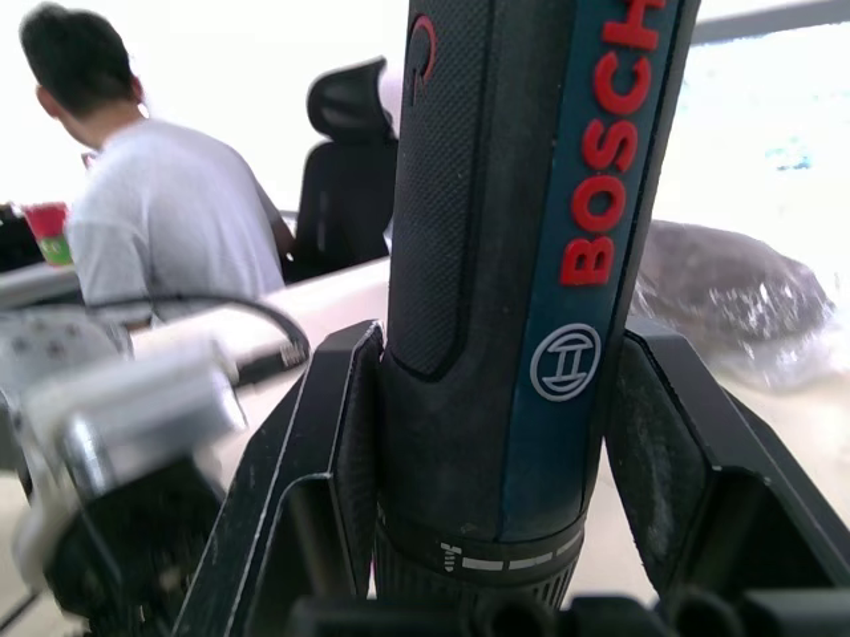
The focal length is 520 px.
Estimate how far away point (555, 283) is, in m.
0.063
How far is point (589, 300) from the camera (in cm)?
6.5
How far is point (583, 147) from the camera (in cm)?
5.8
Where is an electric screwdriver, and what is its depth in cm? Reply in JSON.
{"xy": [538, 106], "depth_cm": 5.6}
